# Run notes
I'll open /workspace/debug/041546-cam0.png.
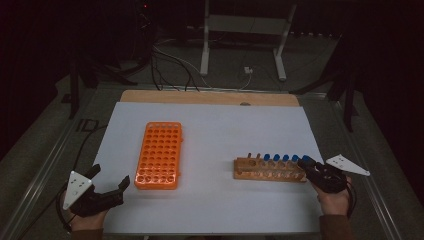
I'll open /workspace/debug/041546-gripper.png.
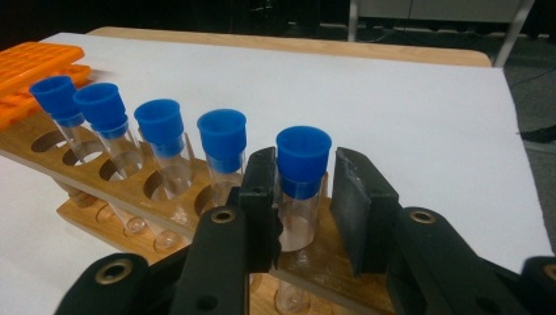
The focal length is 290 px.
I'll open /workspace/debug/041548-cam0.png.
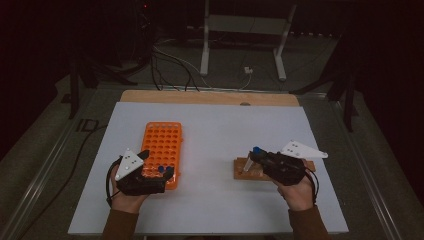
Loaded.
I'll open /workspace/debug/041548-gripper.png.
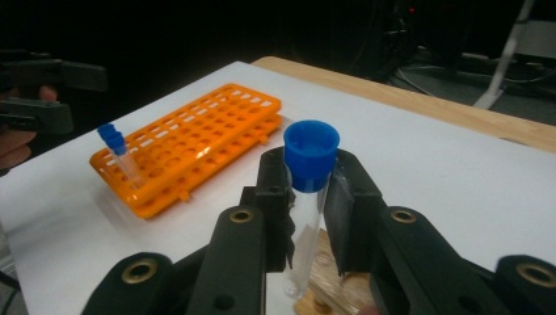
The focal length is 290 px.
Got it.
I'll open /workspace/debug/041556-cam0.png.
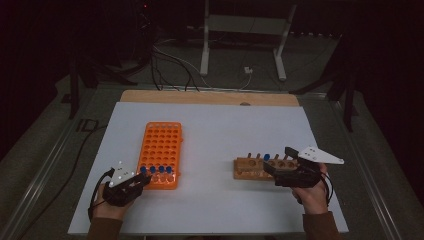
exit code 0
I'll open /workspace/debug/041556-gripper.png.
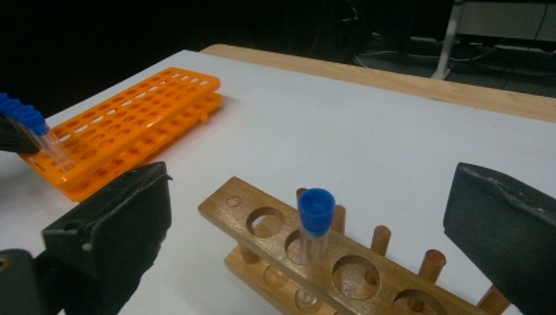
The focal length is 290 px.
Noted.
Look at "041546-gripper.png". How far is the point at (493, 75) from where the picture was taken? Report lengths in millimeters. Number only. 323
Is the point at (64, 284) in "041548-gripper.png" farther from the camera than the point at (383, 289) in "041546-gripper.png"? yes
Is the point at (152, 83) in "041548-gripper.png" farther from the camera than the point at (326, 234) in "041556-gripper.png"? yes
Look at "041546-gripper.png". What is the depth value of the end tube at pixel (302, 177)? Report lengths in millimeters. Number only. 77
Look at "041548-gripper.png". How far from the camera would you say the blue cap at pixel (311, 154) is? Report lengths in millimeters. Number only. 69
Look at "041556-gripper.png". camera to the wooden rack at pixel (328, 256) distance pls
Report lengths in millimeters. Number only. 150
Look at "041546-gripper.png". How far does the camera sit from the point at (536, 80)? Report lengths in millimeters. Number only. 1401
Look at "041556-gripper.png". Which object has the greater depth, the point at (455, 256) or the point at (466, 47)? point at (466, 47)
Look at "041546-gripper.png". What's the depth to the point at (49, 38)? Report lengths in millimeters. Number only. 591
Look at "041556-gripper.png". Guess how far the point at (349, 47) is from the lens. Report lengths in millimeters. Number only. 1881
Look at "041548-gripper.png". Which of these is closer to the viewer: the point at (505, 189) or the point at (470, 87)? point at (505, 189)
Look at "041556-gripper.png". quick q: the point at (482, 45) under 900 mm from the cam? no
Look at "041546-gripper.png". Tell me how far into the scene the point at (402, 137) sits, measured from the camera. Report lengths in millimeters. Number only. 263
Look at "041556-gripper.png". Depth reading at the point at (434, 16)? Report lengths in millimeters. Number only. 1861
